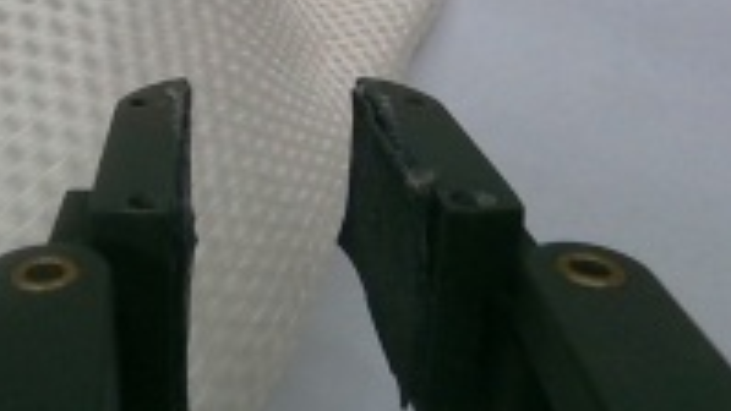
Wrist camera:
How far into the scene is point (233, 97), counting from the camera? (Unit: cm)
13.9 centimeters or so.
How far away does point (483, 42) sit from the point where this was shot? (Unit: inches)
It's 7.8 inches away.
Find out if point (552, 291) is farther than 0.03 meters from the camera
yes
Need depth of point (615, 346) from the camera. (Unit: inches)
It's roughly 2.7 inches from the lens.
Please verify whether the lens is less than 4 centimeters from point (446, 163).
no
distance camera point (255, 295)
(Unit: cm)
Roughly 13.7 centimeters from the viewpoint.
